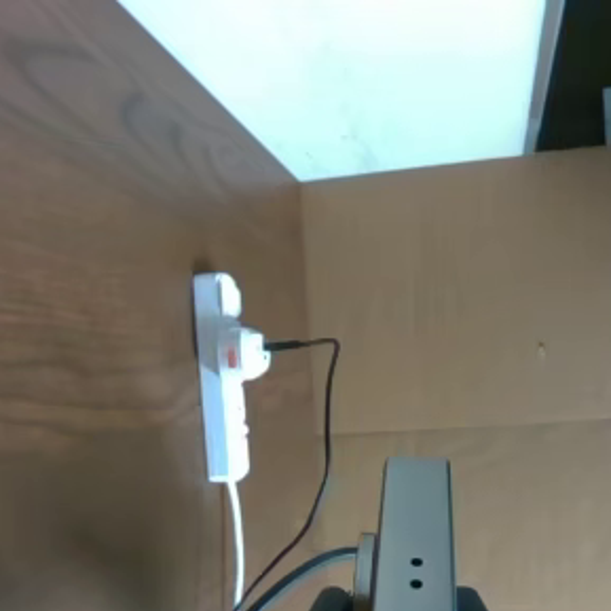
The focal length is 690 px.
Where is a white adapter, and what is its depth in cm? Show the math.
Position in the image: (231, 345)
Opposite edges: (226, 276), (244, 476)
Size in the image = sqrt((244 - 226)^2 + (476 - 276)^2) = 201 px
Real size ≈ 20.4 cm
Distance from the camera = focal length * real size / size in the image = 690 * 20.4 / 201 = 70.0 cm
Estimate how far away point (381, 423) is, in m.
1.06
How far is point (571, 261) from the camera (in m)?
1.02
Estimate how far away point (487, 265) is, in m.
1.04
